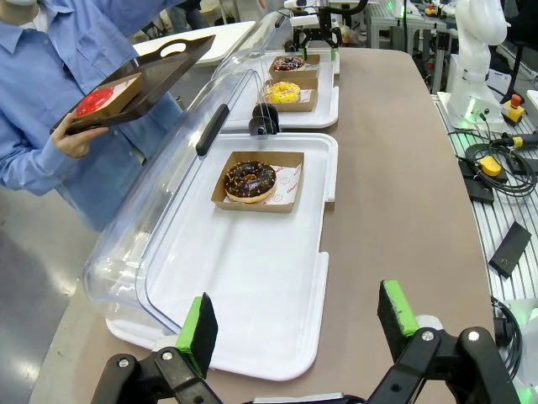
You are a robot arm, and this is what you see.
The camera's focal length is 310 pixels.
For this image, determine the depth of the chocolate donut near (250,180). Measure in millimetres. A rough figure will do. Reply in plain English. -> Roughly 525mm from the viewpoint.
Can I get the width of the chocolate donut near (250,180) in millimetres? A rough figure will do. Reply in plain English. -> Somewhere near 90mm.
